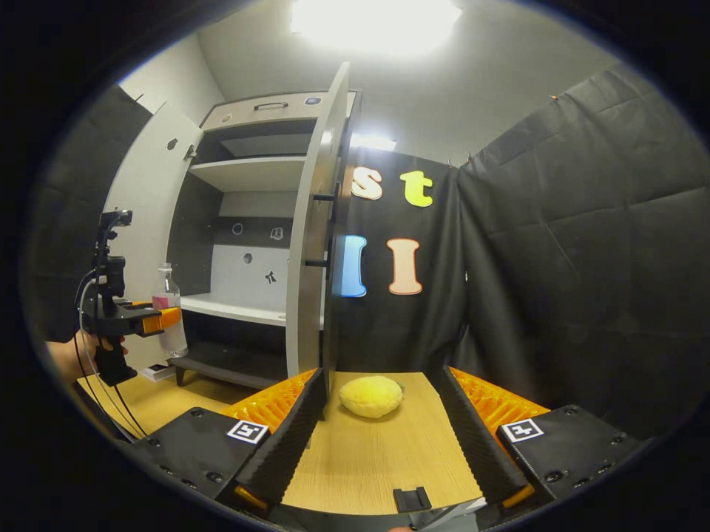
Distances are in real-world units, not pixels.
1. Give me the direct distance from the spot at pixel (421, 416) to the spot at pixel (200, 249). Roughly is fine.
959 mm
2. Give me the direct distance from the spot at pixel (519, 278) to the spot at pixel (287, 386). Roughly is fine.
844 mm
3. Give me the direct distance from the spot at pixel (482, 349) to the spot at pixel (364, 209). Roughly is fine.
881 mm
